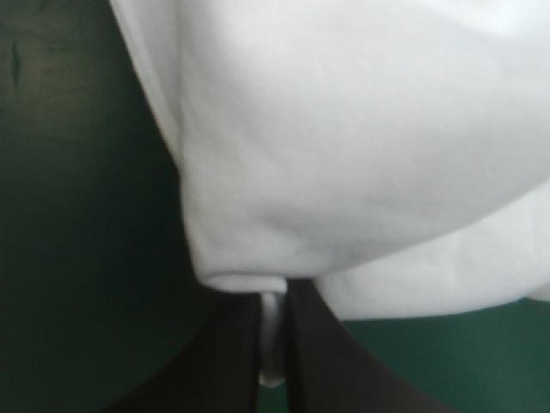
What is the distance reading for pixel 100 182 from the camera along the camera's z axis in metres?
0.10

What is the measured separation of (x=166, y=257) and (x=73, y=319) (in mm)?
33

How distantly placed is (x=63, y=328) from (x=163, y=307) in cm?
2.9

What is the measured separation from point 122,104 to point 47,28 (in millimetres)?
20

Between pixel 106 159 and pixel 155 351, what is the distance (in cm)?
5.9

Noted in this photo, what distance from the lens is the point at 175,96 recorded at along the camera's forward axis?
0.10 meters

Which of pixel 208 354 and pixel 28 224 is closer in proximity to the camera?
pixel 208 354

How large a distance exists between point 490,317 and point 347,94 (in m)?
0.09

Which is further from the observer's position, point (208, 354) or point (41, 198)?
point (41, 198)

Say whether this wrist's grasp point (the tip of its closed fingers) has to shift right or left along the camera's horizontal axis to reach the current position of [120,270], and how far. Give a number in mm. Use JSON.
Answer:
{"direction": "left", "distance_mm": 42}

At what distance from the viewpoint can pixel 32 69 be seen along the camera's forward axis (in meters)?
0.09

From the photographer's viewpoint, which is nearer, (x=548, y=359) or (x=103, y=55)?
(x=103, y=55)

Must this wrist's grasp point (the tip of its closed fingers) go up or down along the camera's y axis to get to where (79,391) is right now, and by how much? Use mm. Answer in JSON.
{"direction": "down", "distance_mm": 31}

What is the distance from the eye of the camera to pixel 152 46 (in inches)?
3.57

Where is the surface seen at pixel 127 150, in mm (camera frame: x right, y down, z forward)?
(-34, -8, 101)

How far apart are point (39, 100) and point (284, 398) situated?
0.11m

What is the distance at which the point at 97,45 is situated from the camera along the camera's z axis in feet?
0.30

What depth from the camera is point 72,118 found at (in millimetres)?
97

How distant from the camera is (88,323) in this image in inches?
4.72

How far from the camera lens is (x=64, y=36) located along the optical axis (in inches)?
3.52

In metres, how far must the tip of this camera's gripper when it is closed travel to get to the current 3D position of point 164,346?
0.04

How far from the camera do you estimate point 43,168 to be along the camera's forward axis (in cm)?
10.1

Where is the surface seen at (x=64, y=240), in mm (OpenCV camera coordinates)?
(-53, 14, 109)

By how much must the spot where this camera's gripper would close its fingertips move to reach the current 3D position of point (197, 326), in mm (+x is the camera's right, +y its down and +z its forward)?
(-23, 9, 1)

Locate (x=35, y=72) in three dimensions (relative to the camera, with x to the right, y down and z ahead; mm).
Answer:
(-51, -24, 93)
